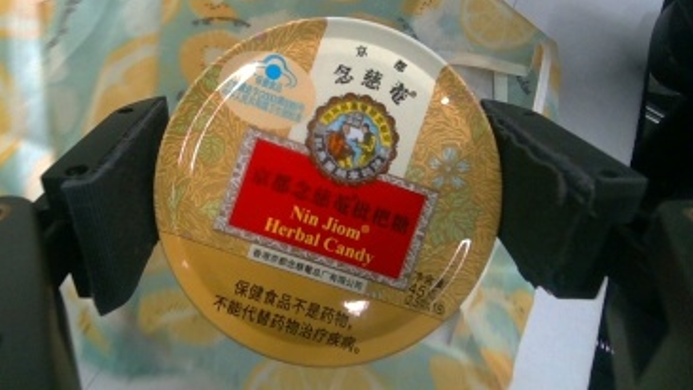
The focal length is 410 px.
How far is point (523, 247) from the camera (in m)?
0.078
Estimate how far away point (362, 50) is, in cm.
7.7
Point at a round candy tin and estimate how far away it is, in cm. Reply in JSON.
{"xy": [328, 178], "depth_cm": 7.6}
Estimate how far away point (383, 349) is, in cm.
7.9
